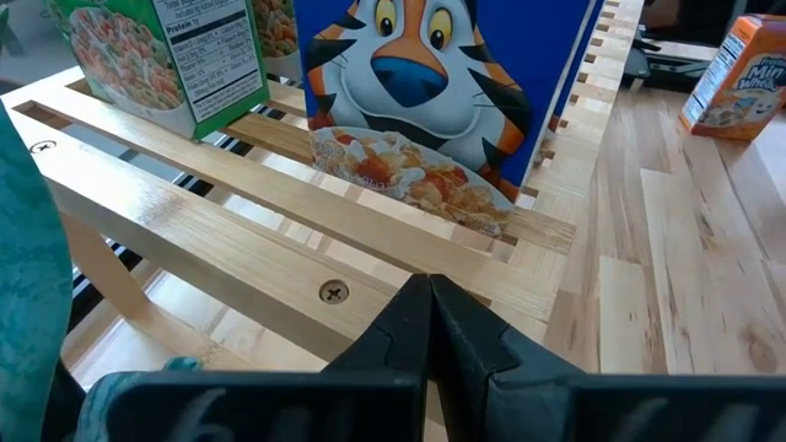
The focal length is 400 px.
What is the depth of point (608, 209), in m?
0.38
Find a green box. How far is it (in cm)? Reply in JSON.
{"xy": [167, 50], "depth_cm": 13.2}
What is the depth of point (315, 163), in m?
0.14
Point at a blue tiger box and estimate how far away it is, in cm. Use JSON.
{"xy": [435, 74], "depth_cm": 10.0}
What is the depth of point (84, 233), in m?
0.22
